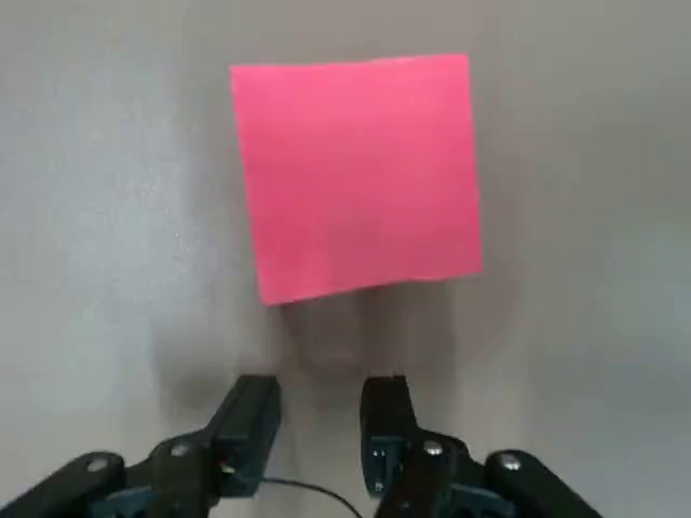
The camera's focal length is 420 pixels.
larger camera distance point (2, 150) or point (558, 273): point (558, 273)
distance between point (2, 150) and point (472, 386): 8.0 in
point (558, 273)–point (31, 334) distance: 8.4 in
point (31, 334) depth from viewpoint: 5.9 in
